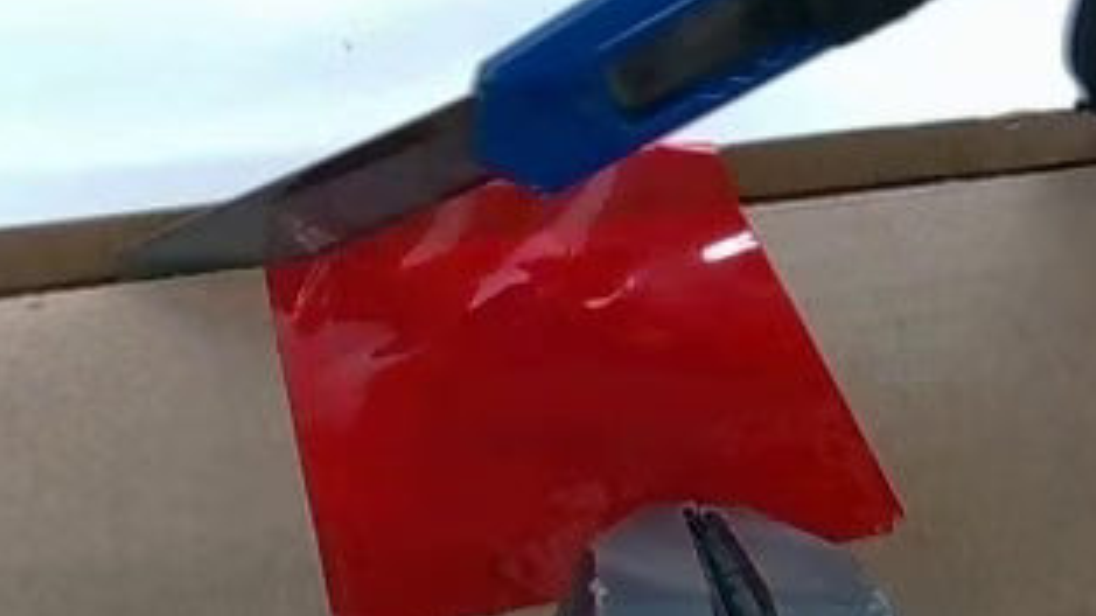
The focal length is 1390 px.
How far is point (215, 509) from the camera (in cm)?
10.5
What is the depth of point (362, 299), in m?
0.119
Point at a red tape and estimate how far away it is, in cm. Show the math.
Pixel: (516, 369)
Edge pixels: (299, 442), (805, 332)
Size in the image = sqrt((805 - 299)^2 + (442 - 332)^2) = 518 px
Physical size ≈ 4.5 cm
Depth = focal length * physical size / size in the image = 1390 * 4.5 / 518 = 12.1 cm
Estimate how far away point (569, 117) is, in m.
0.122
